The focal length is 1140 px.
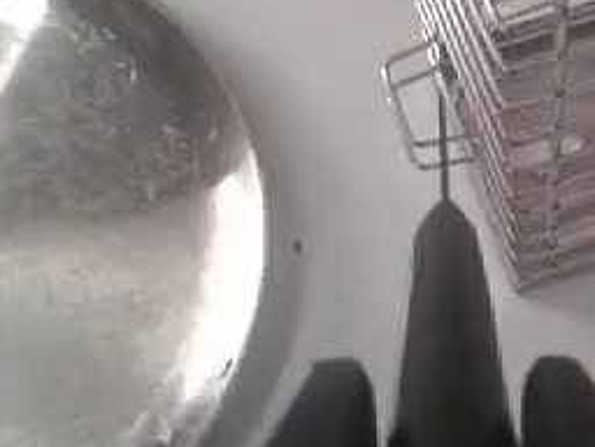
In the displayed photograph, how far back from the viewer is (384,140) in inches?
18.67

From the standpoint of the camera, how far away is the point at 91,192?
0.472 metres

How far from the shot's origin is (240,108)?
0.480m

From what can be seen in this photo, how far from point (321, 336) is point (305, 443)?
33.4 cm

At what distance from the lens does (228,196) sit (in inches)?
18.20

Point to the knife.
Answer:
[445,301]

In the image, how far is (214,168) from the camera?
47.0 cm

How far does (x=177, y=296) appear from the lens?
1.462 ft

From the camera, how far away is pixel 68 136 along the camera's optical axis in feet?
1.592

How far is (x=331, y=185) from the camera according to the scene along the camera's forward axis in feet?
1.534

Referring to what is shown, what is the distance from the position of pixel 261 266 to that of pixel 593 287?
128 mm

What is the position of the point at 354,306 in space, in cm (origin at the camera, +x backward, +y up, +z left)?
(-44.1, -3.2, -2.2)

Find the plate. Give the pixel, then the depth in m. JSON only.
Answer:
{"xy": [33, 131], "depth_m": 0.489}

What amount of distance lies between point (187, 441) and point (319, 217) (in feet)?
0.334

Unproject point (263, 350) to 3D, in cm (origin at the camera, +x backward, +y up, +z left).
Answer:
(-43.6, -4.8, 1.2)

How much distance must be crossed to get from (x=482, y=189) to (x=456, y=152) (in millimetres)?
32
